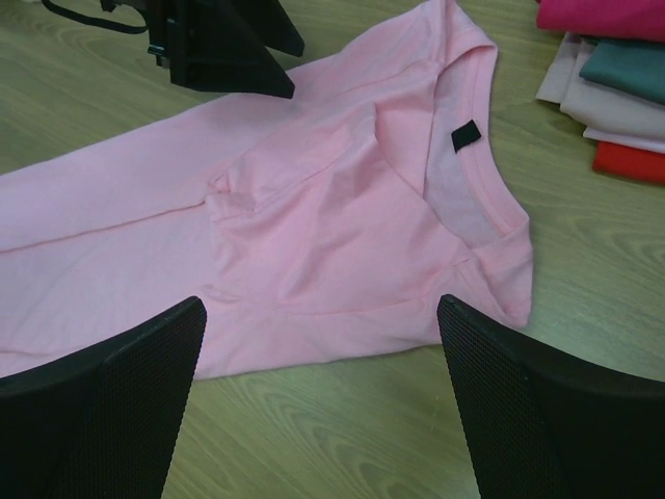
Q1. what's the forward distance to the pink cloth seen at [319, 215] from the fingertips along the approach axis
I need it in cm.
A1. Counting only the direction the gripper points, the pink cloth seen at [319, 215] is ahead of the jaw tips by 15.4 centimetres.

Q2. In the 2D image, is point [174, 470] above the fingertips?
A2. No.

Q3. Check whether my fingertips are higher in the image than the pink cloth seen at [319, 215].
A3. No.

